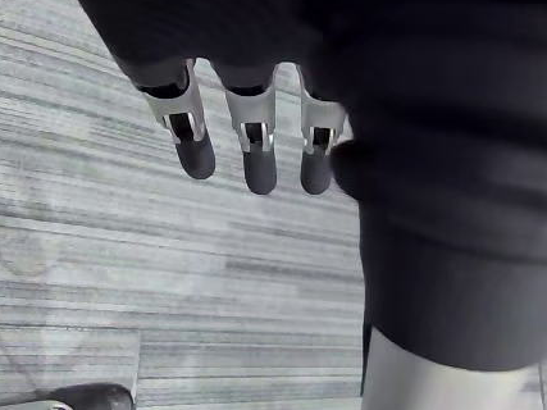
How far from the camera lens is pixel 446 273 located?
58 mm

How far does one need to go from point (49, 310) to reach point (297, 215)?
1.393 feet

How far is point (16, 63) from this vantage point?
0.67 m

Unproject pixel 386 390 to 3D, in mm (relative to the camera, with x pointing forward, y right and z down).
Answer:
(71, 22, 37)

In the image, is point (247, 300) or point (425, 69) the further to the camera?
point (247, 300)

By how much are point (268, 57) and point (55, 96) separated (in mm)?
679

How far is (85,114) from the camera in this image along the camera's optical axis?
0.68 m

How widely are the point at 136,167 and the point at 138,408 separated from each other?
0.38 meters

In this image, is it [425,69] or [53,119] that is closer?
[425,69]

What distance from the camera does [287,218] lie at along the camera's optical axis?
759 mm

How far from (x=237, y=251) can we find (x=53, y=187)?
289 millimetres

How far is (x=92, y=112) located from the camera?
2.251 feet

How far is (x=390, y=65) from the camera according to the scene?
0.06 metres

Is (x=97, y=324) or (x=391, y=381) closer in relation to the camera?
(x=391, y=381)

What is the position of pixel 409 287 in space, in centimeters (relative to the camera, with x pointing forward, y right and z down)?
(6.3, 2.3, 1.4)

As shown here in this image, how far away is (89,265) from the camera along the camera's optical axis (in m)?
0.62

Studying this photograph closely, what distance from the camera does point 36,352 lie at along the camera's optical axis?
57.3cm

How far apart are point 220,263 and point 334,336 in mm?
264

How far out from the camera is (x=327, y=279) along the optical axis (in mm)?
756

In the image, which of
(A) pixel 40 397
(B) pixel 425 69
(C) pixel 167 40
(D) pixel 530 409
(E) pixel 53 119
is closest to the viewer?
(B) pixel 425 69

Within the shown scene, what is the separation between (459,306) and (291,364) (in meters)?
0.69

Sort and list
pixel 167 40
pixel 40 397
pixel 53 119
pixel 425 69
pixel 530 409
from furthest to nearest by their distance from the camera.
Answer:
pixel 530 409, pixel 53 119, pixel 40 397, pixel 167 40, pixel 425 69

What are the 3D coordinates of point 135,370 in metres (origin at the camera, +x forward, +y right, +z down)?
(0.604, -0.208, 0.253)
